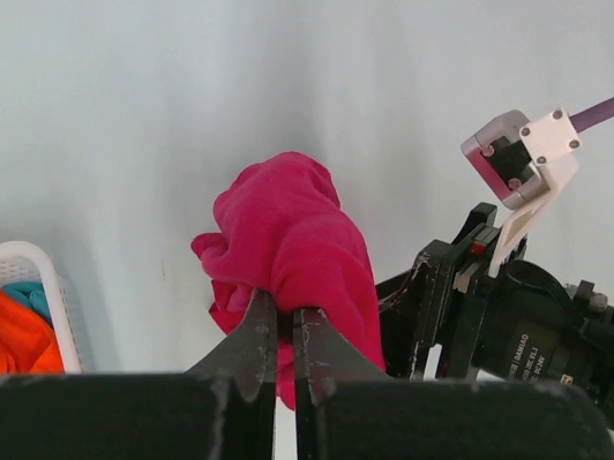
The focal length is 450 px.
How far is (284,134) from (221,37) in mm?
140

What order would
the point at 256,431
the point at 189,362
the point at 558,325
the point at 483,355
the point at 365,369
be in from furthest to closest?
the point at 189,362 → the point at 483,355 → the point at 558,325 → the point at 365,369 → the point at 256,431

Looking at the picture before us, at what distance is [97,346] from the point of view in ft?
1.650

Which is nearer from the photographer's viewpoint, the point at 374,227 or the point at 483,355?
the point at 483,355

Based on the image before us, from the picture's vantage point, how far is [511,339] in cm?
22.8

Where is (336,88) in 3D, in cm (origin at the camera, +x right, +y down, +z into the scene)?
(3.4, -16.5, 53.0)

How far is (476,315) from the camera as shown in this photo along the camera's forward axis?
224mm

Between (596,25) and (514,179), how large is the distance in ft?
1.532

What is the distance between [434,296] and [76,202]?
1.463ft

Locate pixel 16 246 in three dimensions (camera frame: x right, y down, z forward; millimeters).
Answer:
(-270, 15, 408)

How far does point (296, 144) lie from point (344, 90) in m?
0.086

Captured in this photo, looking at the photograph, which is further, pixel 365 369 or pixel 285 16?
pixel 285 16

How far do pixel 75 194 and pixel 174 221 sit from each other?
12.2cm

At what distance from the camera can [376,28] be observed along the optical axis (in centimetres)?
53.8

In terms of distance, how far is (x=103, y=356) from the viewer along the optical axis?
1.647ft

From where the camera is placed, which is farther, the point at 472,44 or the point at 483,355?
the point at 472,44

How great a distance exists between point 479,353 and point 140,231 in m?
0.400

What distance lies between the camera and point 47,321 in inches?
17.19

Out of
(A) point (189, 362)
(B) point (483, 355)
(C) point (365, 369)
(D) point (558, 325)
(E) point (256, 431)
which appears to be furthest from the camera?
(A) point (189, 362)

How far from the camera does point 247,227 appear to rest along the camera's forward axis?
0.547 ft

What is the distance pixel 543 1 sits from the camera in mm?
544

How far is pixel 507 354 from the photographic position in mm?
230

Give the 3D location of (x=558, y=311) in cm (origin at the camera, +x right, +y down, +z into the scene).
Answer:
(12.0, 3.9, 21.8)
